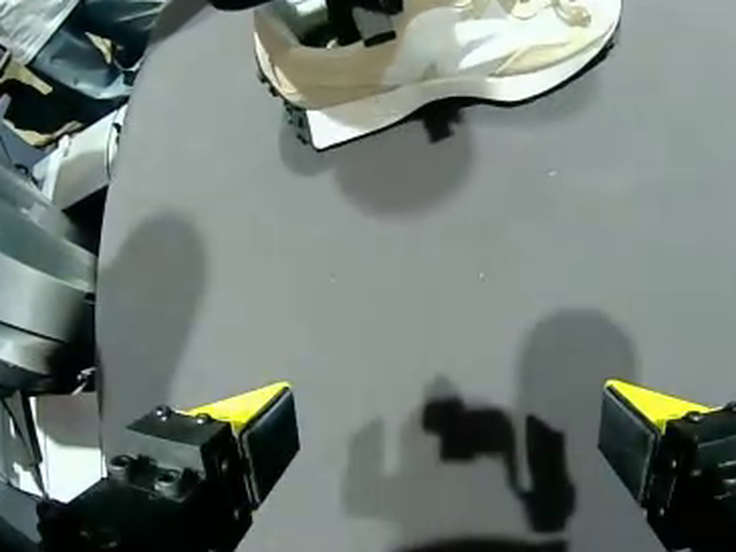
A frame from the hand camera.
I'm checking: point (x=589, y=379) further than 0.11 m from the camera?
yes
What's the depth of the shoe @ (x=460, y=17) in this frame?
Somewhere near 0.235 m.
From point (x=488, y=150), how far is the shoe @ (x=460, y=17)?
They're about 0.097 m apart.
How far does the camera sit from point (x=488, y=150)?
It's about 0.286 m away.
How far is point (x=605, y=313) away from point (x=343, y=444)?
Looks like 0.183 m.
How far away does point (x=349, y=428) sit from the point where this was shot?
Somewhere near 0.260 m.
